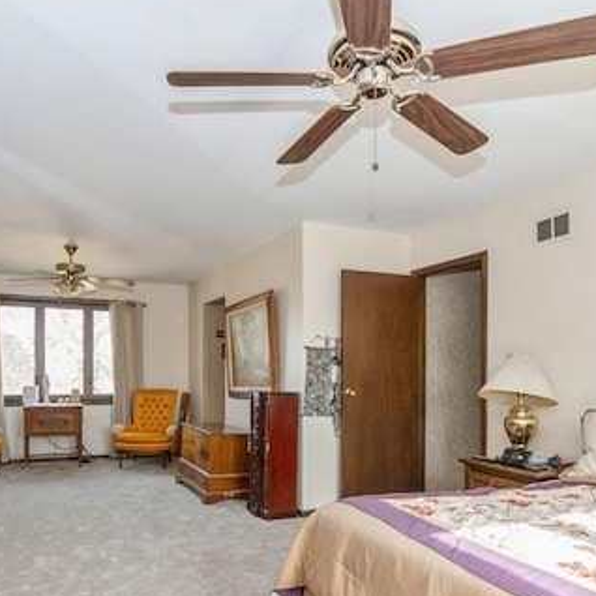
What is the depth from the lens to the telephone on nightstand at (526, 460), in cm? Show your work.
Edges: (502, 453), (561, 465)
True size across the view ≈ 35.4 cm
Size in pixels = √((561 - 502)² + (465 - 453)²) = 60 px
Focal length ≈ 540 px
Distance = focal length × true size / size in pixels = 540 × 35.4 / 60 = 318.6 cm
